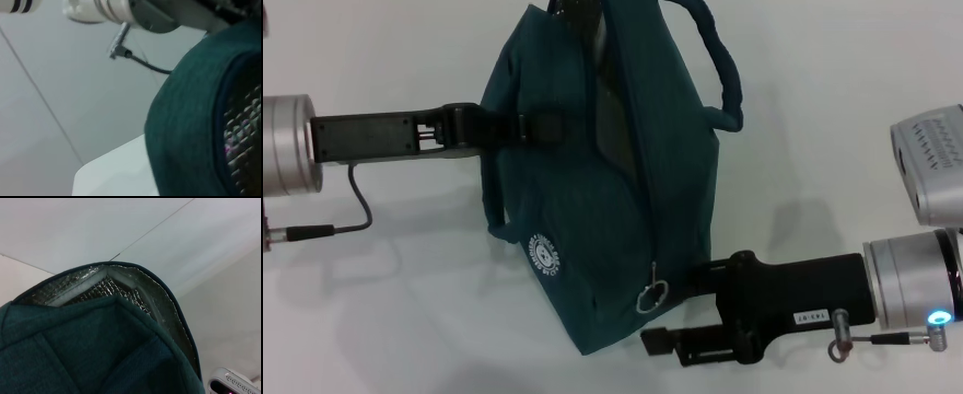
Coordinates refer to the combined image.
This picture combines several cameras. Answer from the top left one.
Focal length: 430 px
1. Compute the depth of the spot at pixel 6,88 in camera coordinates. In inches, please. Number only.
57.7
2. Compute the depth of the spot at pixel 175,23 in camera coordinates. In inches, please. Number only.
12.9
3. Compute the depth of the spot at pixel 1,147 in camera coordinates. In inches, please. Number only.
61.3
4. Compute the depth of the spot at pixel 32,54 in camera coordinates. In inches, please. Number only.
55.9
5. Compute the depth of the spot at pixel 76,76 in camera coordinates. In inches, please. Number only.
57.2
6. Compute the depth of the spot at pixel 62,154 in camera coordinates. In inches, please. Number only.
62.1
